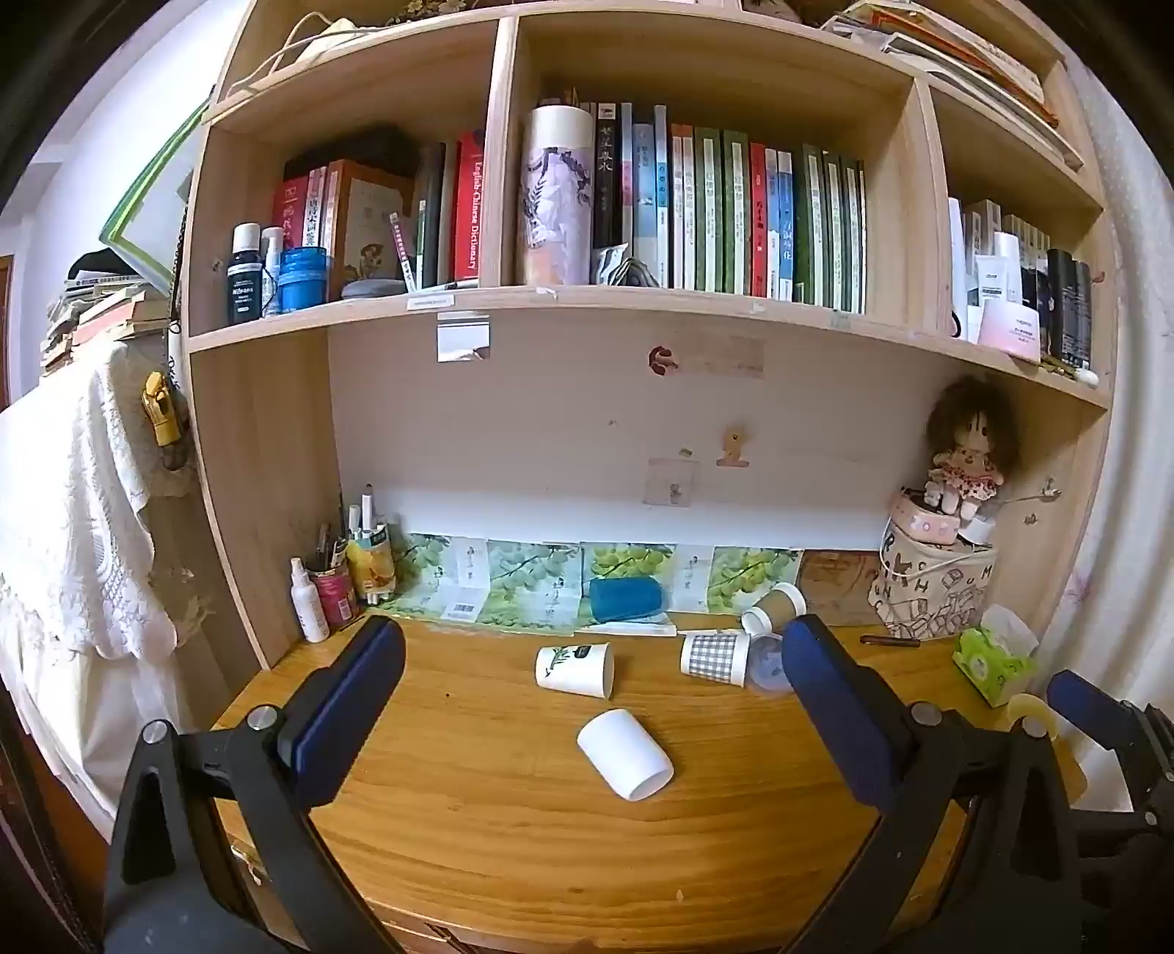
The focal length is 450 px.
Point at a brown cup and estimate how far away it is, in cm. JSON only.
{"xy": [774, 608], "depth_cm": 61.0}
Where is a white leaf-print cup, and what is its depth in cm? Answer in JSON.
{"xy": [574, 668], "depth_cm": 50.2}
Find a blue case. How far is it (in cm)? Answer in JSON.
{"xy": [625, 597], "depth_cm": 67.3}
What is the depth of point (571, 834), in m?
0.336
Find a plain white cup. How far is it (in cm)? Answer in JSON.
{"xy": [625, 753], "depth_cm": 38.4}
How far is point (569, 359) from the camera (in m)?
0.622
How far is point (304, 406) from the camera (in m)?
0.585
